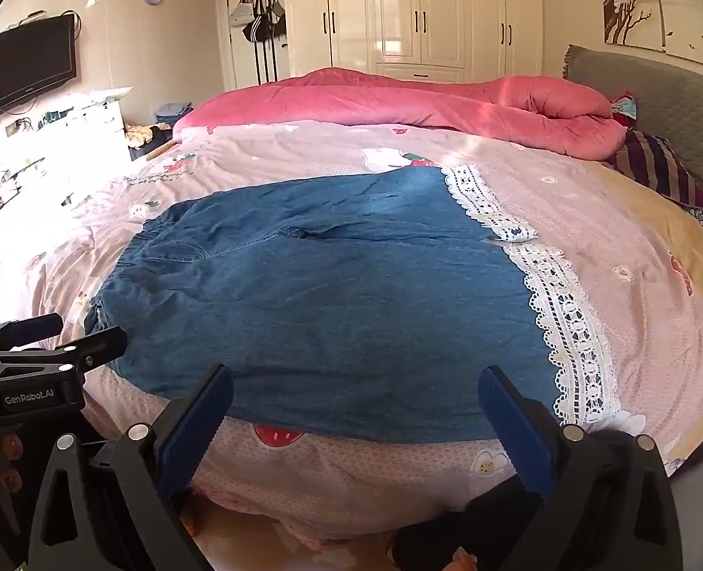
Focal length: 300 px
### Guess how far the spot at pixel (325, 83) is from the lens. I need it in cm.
approximately 127.6 centimetres

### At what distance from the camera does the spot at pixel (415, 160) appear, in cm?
approximately 50.6 centimetres

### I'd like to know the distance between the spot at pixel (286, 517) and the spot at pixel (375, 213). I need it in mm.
approximately 339 millimetres

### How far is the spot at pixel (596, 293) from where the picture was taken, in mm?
approximately 233 millimetres

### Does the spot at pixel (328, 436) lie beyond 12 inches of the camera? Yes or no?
no

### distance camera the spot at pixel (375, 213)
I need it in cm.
approximately 35.7 centimetres

